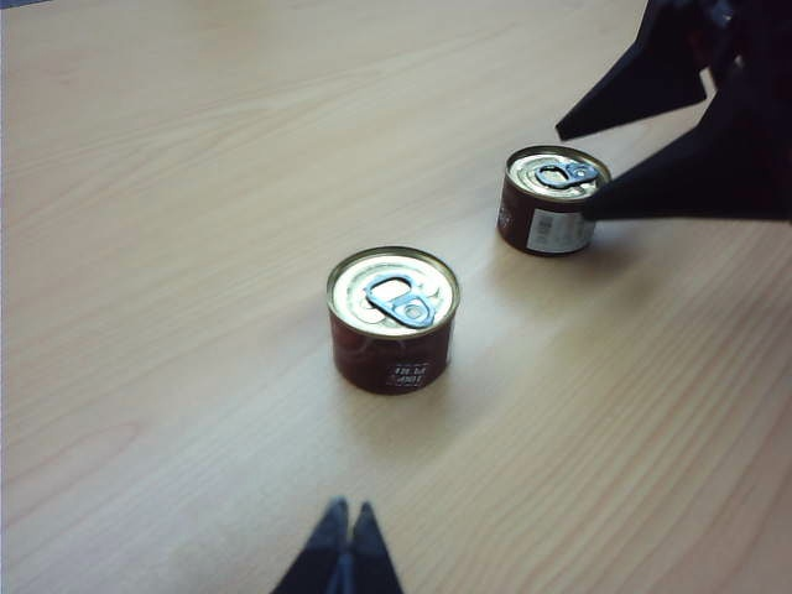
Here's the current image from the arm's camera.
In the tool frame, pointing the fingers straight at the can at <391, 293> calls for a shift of 2 mm to the right and 30 mm down.
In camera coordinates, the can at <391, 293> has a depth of 228 mm.
